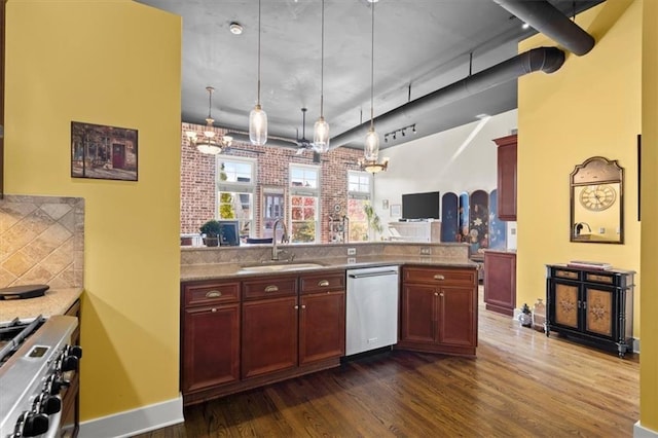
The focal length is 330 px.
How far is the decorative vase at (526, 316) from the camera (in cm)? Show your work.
Edge pixels: (525, 303), (525, 327)
Physical size ≈ 30.1 cm
Size in pixels = 327 - 303 = 24 px
Distance from the camera = focal length * physical size / size in pixels = 330 * 30.1 / 24 = 413.9 cm
